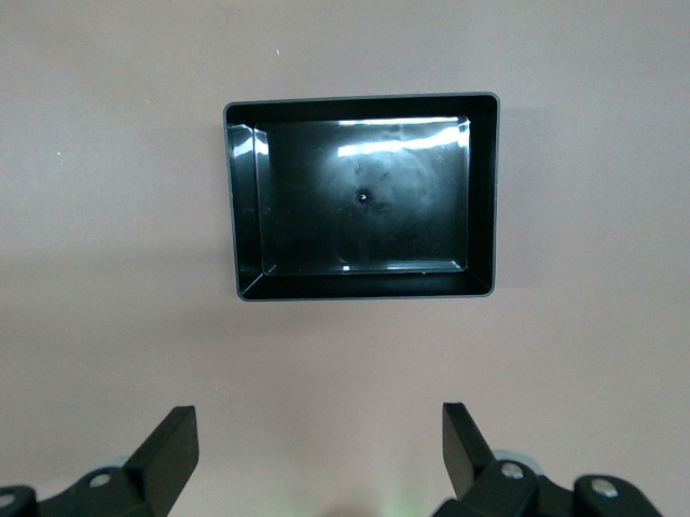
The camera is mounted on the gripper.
1. Where is the box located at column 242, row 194 relative to my fingertips, in my own frame?
A: 12.2 centimeters right, then 10.0 centimeters down, then 39.1 centimeters forward B: 12.2 centimeters left, then 10.0 centimeters up, then 39.1 centimeters forward C: 12.2 centimeters right, then 10.0 centimeters up, then 39.1 centimeters forward D: 12.2 centimeters left, then 10.0 centimeters down, then 39.1 centimeters forward
B
